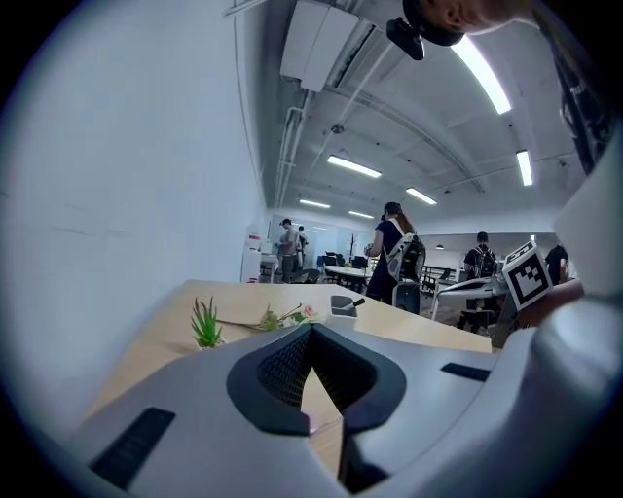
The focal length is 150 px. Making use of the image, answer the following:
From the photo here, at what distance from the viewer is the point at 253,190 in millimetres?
2467

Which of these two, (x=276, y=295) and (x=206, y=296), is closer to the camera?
(x=206, y=296)

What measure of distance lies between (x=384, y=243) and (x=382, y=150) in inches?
117.82

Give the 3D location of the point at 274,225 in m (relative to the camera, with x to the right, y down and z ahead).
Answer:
(-1.219, -0.878, 4.808)

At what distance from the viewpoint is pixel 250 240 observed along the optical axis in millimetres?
2445

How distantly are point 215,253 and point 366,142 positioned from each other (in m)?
3.613

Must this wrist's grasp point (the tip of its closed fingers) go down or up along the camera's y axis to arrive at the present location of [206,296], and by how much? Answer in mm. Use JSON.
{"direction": "down", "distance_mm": 132}

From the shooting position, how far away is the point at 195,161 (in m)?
0.595

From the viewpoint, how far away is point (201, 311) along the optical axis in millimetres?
391

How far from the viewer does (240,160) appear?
1405 mm

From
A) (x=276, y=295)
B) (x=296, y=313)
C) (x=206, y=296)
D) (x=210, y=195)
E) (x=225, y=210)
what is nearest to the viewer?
(x=296, y=313)

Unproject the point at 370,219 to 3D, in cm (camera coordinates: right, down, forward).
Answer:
(204.7, -109.4, 475.8)

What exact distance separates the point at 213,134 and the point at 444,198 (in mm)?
5650

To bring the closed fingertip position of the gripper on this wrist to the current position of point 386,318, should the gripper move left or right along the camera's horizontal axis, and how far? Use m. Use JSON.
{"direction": "right", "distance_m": 0.316}

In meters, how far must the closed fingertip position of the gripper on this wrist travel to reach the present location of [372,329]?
0.457

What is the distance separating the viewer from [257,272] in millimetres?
2509

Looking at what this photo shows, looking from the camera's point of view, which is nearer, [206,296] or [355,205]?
[206,296]

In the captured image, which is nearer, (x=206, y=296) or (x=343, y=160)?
(x=206, y=296)

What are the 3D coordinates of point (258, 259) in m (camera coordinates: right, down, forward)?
(-0.919, 0.141, 2.519)

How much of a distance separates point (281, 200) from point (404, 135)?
12.642ft

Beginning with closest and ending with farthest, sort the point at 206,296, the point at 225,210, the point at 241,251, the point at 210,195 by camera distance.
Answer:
the point at 206,296 → the point at 210,195 → the point at 225,210 → the point at 241,251

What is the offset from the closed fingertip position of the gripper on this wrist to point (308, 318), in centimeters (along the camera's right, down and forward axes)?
(-1.4, 11.5, 23.8)

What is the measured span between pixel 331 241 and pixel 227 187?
3759 mm

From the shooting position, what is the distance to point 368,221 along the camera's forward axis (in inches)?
186.88

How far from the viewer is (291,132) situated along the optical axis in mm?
2006

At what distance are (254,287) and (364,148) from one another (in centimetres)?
376.5

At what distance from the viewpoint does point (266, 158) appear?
9.614 ft
